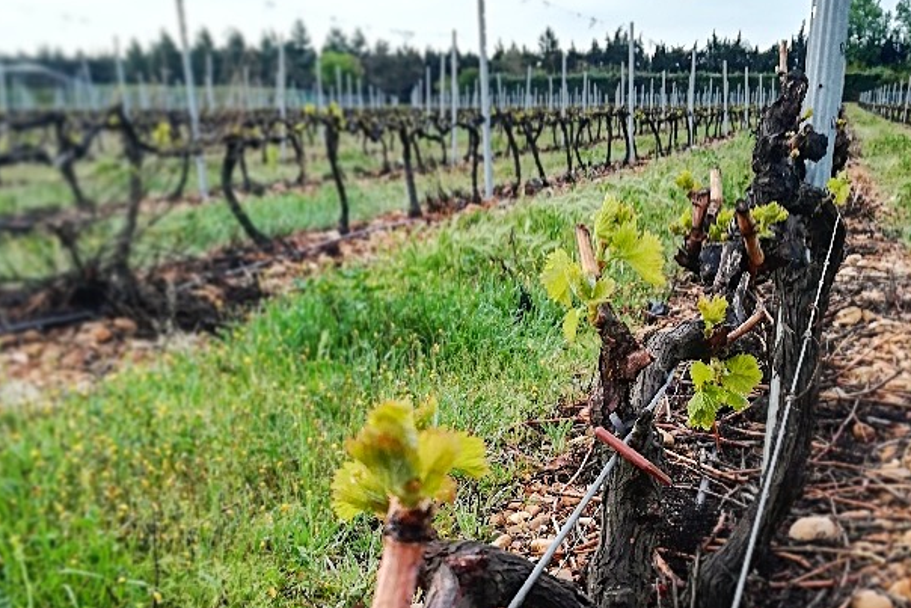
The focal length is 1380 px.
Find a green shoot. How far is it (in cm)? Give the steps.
Location: (403, 462)
Endpoints: (334, 486), (475, 438)
Apparent size = sqrt((475 - 334)**2 + (486 - 438)**2) = 149 px
True size ~ 7.0 cm
Distance = focal length * true size / apparent size = 1380 * 7.0 / 149 = 64.8 cm
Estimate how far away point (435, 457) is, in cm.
64.4
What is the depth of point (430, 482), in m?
0.650
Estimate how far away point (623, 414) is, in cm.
95.0
